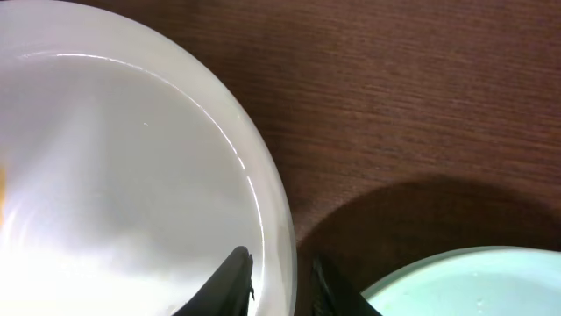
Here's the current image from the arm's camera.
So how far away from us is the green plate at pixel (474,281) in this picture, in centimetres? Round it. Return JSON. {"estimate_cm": 12}
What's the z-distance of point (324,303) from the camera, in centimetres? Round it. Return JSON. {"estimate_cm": 7}
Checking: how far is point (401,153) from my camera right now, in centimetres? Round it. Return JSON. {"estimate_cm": 13}
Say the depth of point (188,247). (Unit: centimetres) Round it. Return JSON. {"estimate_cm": 12}
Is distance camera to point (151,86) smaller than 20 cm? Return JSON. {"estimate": true}
